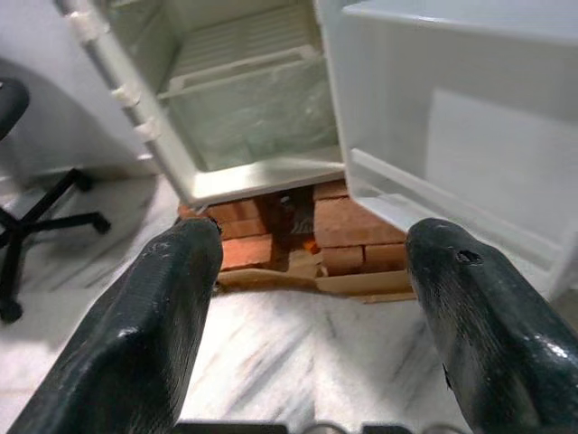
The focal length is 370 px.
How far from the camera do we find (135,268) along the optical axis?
2.74 inches

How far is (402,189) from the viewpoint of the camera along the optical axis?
572 millimetres

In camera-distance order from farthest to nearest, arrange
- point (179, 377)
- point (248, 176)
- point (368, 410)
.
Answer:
point (248, 176)
point (368, 410)
point (179, 377)

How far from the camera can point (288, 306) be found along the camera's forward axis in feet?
2.864

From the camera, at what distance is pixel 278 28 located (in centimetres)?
76.8

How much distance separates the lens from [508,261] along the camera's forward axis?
7.0 cm

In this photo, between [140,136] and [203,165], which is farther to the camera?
[203,165]

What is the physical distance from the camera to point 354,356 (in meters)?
0.769

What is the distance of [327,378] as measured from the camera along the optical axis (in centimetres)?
75.3

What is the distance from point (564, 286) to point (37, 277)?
1.336 meters

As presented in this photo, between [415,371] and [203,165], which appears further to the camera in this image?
[203,165]

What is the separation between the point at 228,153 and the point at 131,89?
0.870 ft

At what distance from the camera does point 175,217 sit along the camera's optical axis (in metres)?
1.173

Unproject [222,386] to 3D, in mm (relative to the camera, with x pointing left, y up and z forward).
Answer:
(148, -363, 790)

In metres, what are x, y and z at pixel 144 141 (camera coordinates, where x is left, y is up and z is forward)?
(0.283, 0.148, 0.707)

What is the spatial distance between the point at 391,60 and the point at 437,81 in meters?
0.064

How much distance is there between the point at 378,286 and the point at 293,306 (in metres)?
0.204

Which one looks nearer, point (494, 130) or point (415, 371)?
point (494, 130)

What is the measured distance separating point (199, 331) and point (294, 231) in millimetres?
916

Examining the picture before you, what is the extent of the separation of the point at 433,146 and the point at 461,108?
8.5 cm

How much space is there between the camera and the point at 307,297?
2.877 ft

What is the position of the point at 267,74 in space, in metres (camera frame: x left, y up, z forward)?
(0.046, 0.281, 0.718)

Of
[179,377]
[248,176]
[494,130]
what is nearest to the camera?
[179,377]
